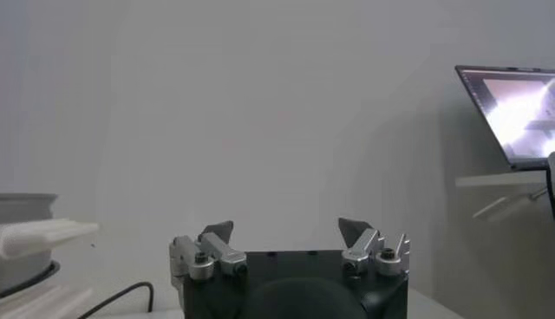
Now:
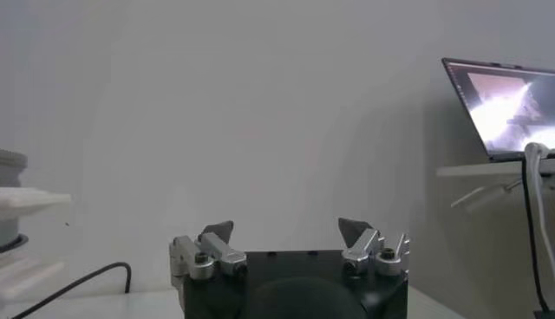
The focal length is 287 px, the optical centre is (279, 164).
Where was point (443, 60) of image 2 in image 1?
[456, 68]
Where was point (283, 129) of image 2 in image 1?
[297, 145]
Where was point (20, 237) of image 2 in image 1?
[52, 264]
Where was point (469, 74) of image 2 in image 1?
[485, 81]
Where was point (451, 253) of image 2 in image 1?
[476, 264]
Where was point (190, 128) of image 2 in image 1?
[207, 148]
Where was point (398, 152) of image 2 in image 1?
[415, 163]
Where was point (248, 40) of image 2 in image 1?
[260, 59]
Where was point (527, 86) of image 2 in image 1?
[548, 89]
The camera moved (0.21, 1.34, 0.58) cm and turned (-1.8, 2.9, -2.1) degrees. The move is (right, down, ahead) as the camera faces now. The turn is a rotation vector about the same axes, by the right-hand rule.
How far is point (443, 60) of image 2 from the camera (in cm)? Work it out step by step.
Same point in image 1: (456, 68)
Lens distortion: small
With the camera's turn undone = (456, 68) rotated by (1.8, -2.9, 2.1) degrees = (442, 67)
Disparity in y = 67 − 60 = 7 px, too small to triangulate
Estimated depth ≈ 60.6 cm
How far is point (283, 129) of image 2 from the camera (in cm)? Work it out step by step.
Same point in image 1: (297, 145)
Lens distortion: small
With the camera's turn undone = (297, 145) rotated by (1.8, -2.9, 2.1) degrees = (283, 136)
Disparity in y = 136 − 129 = 7 px, too small to triangulate
Estimated depth ≈ 57.5 cm
